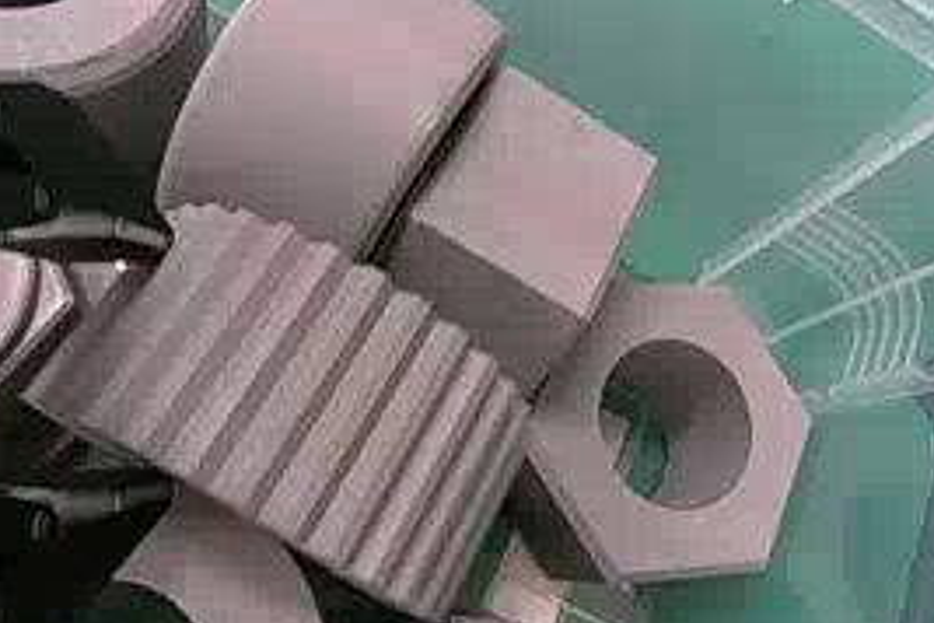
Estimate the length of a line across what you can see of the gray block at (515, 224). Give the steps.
Real size ≈ 4.7 cm
Edges: (430, 169), (603, 282)
Size in the image = sqrt((603 - 430)^2 + (282 - 169)^2) = 207 px
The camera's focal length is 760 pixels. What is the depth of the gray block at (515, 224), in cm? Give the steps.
Depth = focal length * real size / size in the image = 760 * 4.7 / 207 = 17.3 cm
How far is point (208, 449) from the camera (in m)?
0.138
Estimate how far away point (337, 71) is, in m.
0.159
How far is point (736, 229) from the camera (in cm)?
24.7
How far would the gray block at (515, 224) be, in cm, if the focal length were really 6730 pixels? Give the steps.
Depth = focal length * real size / size in the image = 6730 * 4.7 / 207 = 152.8 cm
